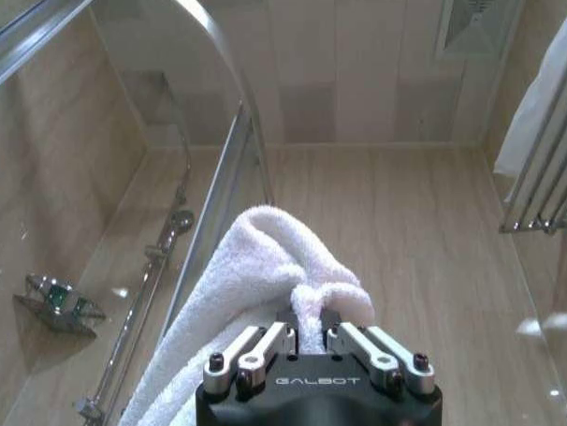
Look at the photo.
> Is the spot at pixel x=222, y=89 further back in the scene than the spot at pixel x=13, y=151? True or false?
true
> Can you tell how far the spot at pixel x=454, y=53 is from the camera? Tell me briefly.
Maybe 135cm.
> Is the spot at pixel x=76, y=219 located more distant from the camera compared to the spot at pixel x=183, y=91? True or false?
false
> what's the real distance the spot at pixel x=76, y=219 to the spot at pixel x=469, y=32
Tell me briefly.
188cm or so.
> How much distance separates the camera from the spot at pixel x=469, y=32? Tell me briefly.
129cm, roughly.
